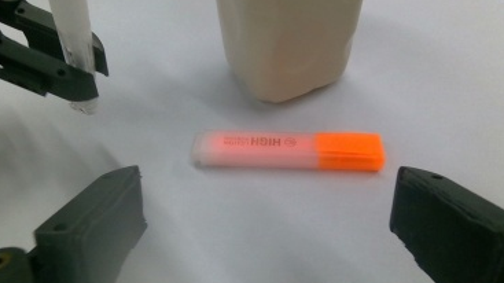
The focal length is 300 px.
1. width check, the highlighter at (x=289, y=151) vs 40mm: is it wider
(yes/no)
no
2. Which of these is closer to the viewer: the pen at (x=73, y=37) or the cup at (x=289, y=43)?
the pen
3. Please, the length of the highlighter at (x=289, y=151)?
roughly 118mm
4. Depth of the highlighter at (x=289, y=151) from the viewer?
roughly 186mm
